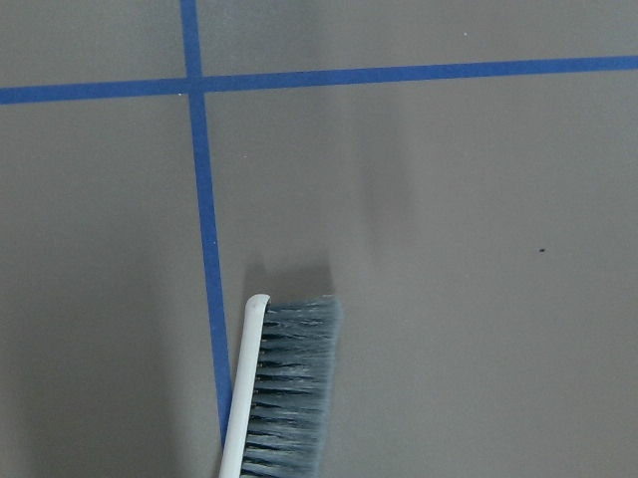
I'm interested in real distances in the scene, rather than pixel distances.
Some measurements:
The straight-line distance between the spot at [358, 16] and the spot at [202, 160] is 5.6 inches.
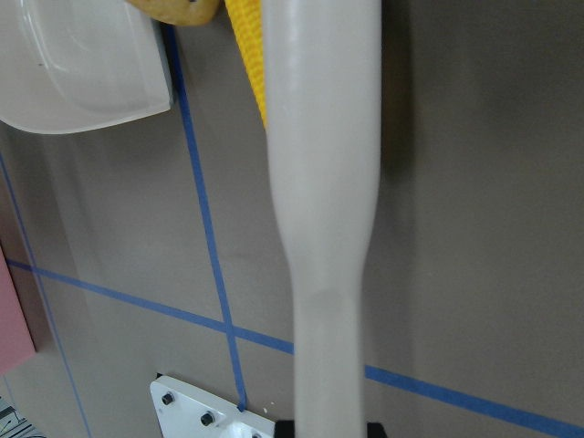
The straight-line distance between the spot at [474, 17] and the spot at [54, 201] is 19.0 inches.
